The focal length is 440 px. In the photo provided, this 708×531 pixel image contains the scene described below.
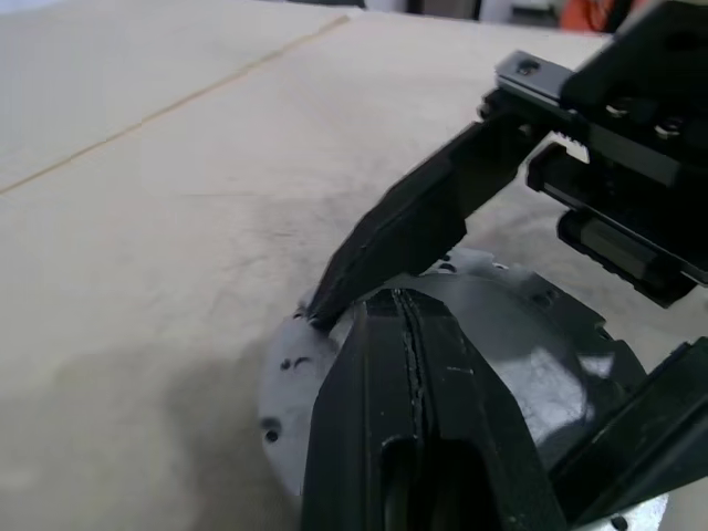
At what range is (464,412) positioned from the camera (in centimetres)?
6.0

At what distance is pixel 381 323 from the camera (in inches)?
3.05

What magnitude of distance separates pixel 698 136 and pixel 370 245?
75mm

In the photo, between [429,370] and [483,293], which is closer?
[429,370]

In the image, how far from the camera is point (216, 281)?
18.1 cm

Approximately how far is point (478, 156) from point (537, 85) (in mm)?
23

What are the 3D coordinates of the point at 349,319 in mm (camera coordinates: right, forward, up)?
(-1, 119, -13)

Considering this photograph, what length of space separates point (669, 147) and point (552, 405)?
63mm

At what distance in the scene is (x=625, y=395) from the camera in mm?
107

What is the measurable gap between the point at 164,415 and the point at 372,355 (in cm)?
9.9

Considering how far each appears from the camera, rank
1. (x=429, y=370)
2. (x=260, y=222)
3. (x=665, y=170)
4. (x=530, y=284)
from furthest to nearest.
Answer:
(x=260, y=222)
(x=530, y=284)
(x=665, y=170)
(x=429, y=370)

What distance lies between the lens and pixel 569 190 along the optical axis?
0.119 m

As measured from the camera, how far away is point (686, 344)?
88 mm

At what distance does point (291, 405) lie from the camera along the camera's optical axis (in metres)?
0.106

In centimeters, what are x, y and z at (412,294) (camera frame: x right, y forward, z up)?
(1.3, 9.5, -0.5)

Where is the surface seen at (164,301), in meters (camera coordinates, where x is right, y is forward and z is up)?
(-0.076, 0.173, -0.013)

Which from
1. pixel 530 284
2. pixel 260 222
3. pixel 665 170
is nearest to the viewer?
pixel 665 170

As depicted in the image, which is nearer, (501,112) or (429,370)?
(429,370)

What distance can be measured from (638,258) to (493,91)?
0.196ft

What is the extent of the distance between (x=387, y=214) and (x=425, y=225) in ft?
0.041

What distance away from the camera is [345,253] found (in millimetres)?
119

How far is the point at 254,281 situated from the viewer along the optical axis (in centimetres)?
18.1

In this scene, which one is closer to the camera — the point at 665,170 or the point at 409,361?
the point at 409,361
